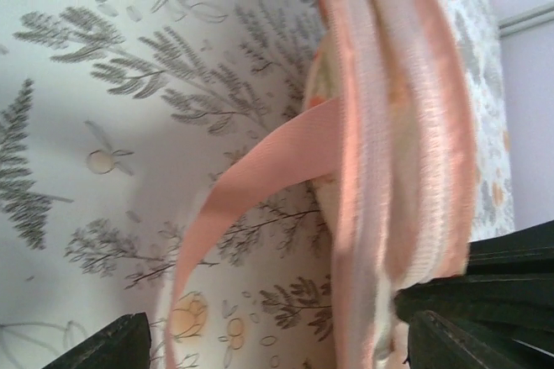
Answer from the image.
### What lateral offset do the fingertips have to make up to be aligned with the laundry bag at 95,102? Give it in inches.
Left by 2.4 in

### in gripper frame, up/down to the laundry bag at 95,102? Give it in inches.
Up by 2.0 in

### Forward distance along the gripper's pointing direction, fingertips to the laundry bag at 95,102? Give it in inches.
2.0 in

